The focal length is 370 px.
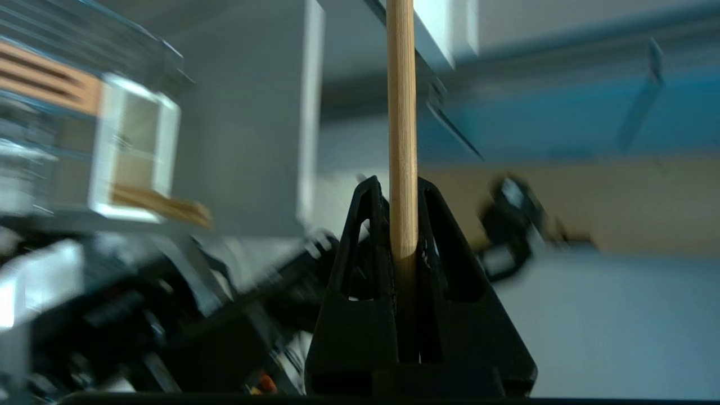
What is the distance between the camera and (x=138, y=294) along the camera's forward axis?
747 millimetres

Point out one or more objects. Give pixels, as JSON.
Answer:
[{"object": "chopsticks", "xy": [402, 130]}]

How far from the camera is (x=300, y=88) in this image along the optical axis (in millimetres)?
418

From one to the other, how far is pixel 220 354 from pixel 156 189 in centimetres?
23.3

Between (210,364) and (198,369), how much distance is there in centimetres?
2.6

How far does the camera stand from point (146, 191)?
0.475 m

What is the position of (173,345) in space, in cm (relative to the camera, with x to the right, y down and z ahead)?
(-24.7, 18.3, 48.2)

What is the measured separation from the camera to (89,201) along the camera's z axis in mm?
426

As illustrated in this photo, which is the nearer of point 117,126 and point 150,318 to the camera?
point 117,126

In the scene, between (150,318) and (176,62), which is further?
(150,318)

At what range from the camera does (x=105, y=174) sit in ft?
1.434

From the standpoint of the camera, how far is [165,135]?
1.656ft

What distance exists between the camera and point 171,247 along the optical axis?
81.6 centimetres

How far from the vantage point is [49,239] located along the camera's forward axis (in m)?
0.657

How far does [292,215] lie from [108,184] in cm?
23.5

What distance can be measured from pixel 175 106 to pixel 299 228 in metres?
0.283

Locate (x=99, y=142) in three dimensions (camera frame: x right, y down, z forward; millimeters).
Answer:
(-309, -78, 431)
